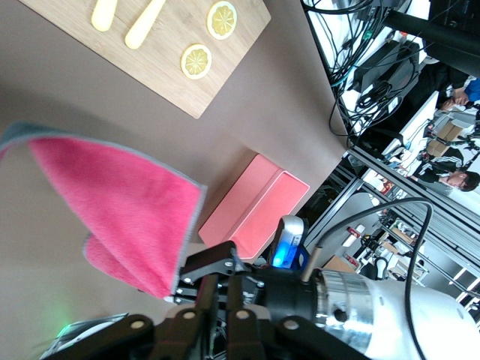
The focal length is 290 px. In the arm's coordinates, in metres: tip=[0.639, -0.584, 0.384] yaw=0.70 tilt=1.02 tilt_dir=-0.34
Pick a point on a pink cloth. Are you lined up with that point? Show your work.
Pink cloth: pixel (113, 194)
Where the gripper would land if lowered vertically: (25, 39)
Error right in the image ≈ -0.014 m, ignoring height (the point only appears right of the landing spot because of the viewpoint)
Error up in the image ≈ -0.121 m
Image right, in the arm's axes = (cos(yaw), sin(yaw)) = (cos(0.70), sin(0.70)) = (0.765, 0.644)
Image up, in the arm's axes = (-sin(yaw), cos(yaw)) = (-0.644, 0.765)
Move = error right * image right + error up * image up = -0.014 * (0.765, 0.644) + (-0.121) * (-0.644, 0.765) = (0.067, -0.102) m
Target = tip + move = (0.639, -0.584) + (0.067, -0.102) = (0.706, -0.686) m
Distance to move = sqrt(0.067^2 + (-0.102)^2) = 0.122 m
Lined up (within 0.02 m)? 0.122 >= 0.02, so no
